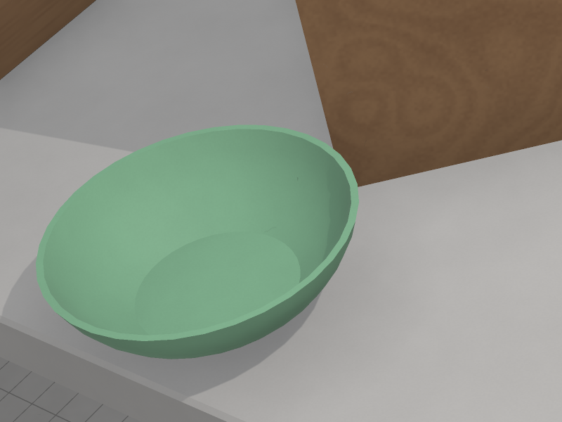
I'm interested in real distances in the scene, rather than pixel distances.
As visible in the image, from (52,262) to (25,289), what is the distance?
50 millimetres

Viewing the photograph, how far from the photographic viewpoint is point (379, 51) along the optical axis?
1.923 ft

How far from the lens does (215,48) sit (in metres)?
0.744

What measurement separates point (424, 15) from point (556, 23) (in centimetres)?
5.4

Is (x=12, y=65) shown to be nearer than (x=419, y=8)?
No

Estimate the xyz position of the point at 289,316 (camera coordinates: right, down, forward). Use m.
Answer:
(0.003, 0.039, 0.535)

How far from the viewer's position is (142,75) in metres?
0.739

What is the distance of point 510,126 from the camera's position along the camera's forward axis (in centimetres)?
61.2

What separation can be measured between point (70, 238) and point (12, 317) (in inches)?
1.78

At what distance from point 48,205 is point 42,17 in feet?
0.496

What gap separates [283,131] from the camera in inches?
23.79

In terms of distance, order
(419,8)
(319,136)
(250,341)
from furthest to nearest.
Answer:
(319,136) → (419,8) → (250,341)

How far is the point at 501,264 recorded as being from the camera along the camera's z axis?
0.566 meters

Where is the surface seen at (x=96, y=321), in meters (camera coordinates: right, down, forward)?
(-0.072, 0.043, 0.569)

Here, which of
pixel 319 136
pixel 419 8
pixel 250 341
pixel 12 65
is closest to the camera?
pixel 250 341

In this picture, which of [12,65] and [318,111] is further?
[12,65]

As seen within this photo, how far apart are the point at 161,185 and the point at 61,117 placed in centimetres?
12.6

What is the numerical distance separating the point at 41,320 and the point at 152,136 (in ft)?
0.415

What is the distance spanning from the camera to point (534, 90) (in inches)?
23.72

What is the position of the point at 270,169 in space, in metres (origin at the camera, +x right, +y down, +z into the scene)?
(-0.004, -0.017, 0.611)

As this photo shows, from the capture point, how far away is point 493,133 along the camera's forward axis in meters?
0.614

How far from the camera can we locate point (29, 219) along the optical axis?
0.663m
